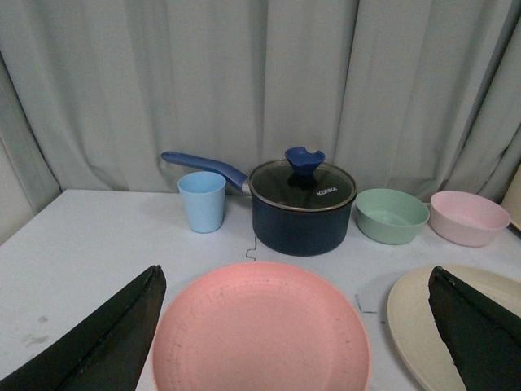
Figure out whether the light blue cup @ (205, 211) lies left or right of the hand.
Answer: left
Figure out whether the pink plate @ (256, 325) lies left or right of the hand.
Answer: left
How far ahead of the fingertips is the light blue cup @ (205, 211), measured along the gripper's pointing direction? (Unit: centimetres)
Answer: 36.5
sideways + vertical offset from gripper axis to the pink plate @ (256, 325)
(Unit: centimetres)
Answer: 1.4 left; 25.6 down
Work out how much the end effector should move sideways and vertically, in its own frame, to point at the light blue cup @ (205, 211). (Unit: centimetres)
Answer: 9.6 left; 20.6 down
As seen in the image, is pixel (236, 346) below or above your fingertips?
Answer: below
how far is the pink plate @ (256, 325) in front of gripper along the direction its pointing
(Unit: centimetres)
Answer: 18.6
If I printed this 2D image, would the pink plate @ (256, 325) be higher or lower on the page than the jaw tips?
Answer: lower
